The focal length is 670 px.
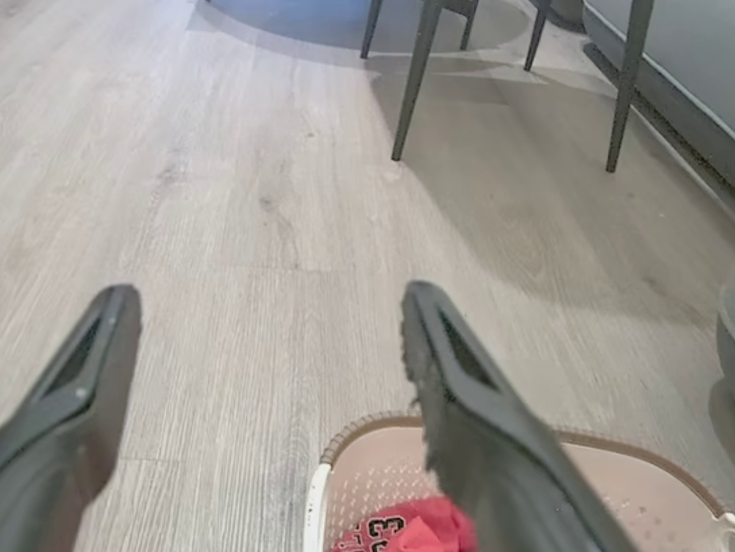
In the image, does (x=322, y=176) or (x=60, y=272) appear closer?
(x=60, y=272)

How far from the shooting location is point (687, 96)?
4.150 ft

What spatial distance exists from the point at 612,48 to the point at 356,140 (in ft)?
2.538

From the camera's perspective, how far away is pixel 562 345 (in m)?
0.849

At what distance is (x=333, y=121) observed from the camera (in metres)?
1.236

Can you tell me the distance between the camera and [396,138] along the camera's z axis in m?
1.141

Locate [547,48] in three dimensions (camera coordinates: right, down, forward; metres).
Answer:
(0.465, -0.594, 1.718)

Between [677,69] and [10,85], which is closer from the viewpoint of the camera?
[10,85]

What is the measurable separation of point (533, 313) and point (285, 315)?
0.320 meters

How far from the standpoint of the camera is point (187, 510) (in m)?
0.599

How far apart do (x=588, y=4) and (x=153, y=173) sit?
4.162ft

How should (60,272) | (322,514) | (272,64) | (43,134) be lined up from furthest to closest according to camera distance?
1. (272,64)
2. (43,134)
3. (60,272)
4. (322,514)

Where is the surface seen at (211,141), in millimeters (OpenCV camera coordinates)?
(-274, -238, 1120)

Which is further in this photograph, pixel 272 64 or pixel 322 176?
pixel 272 64

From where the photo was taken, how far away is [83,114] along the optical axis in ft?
3.734

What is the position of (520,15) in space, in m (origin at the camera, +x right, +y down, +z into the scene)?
(0.440, -0.753, 1.892)

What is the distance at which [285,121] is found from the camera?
121.2 cm

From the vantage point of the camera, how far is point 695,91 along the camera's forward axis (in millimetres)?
1244

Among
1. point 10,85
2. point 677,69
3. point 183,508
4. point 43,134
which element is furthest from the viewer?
point 677,69

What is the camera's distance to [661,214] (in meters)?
1.128

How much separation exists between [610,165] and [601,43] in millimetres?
594

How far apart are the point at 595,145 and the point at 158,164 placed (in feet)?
2.700

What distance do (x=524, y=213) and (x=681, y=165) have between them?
1.325 ft
